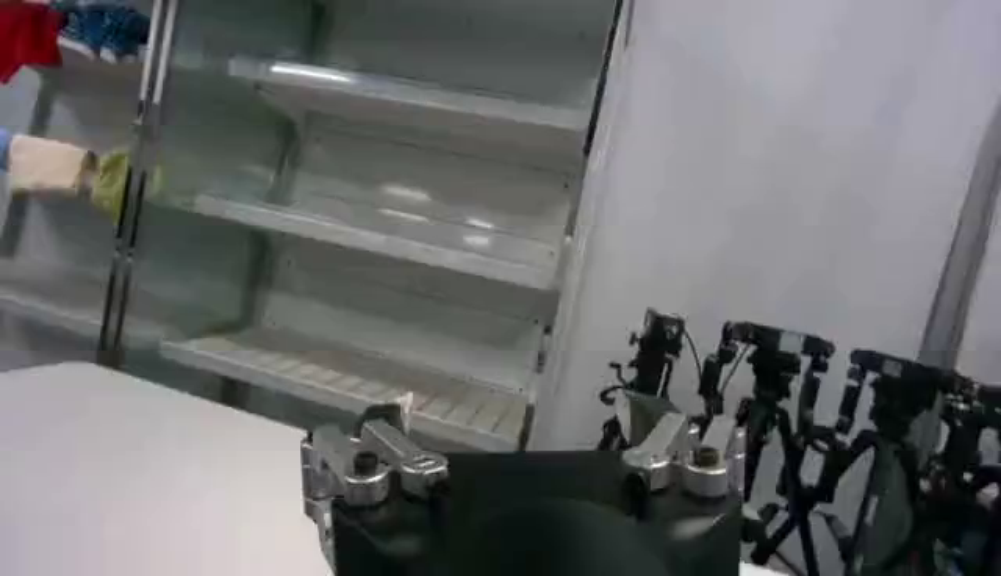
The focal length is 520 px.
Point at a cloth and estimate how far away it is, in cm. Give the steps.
Location: (50, 165)
Edge pixels: (50, 193), (53, 141)
Span in pixels = sqrt((53 - 50)^2 + (193 - 141)^2) = 52 px
Real span ≈ 13.4 cm
Depth = focal length * real span / span in pixels = 520 * 13.4 / 52 = 134.0 cm
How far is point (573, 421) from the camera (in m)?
1.571
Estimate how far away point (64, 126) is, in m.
1.754
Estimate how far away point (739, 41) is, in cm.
153.5
